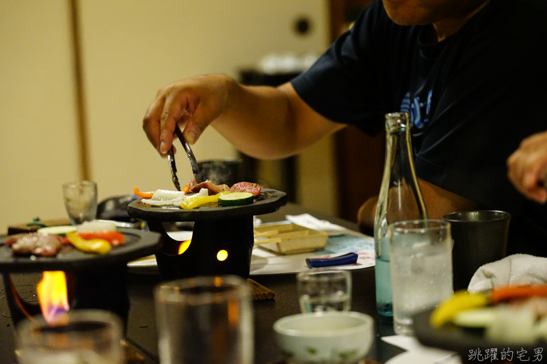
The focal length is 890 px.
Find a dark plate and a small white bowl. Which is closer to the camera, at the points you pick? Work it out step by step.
Dark plate: pixel (210, 213), depth ≈ 113.8 cm
Small white bowl: pixel (325, 337), depth ≈ 87.9 cm
Comparison: 87.9 < 113.8
Closer: small white bowl
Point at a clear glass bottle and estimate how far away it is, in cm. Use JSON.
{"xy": [394, 201], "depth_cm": 117.5}
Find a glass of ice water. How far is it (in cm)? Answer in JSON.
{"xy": [418, 269], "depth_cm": 101.0}
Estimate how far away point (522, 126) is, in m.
1.441
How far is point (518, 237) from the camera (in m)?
1.464
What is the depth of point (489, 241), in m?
1.127
